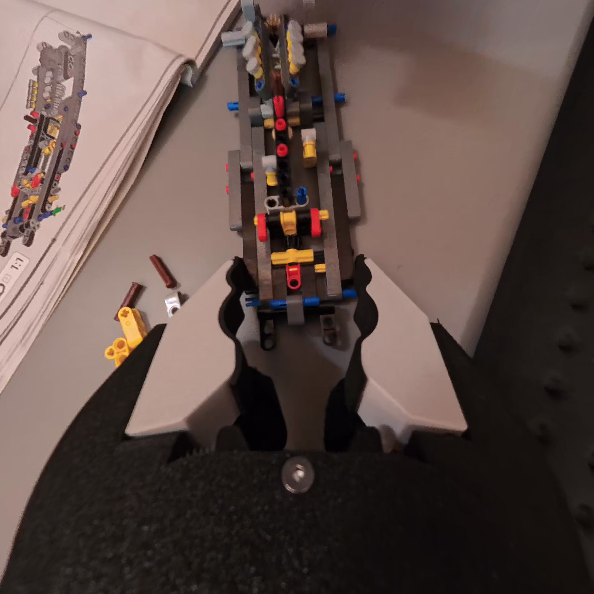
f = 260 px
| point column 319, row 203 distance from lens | 15.9 cm |
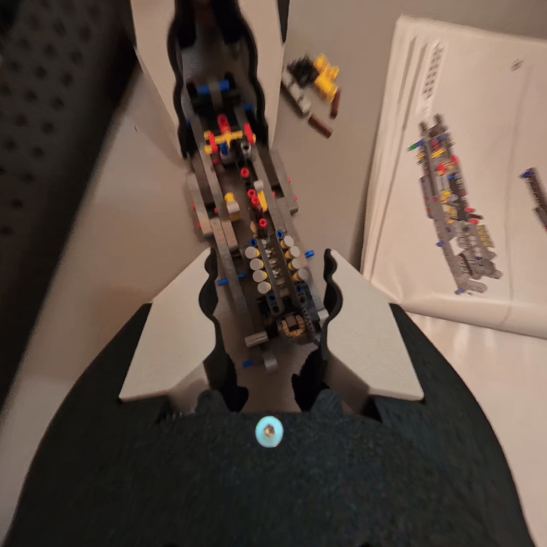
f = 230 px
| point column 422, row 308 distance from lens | 17.0 cm |
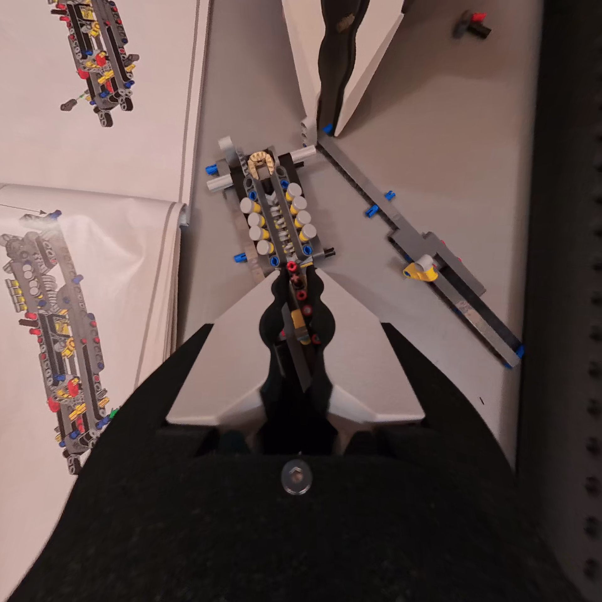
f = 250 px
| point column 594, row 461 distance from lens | 14.7 cm |
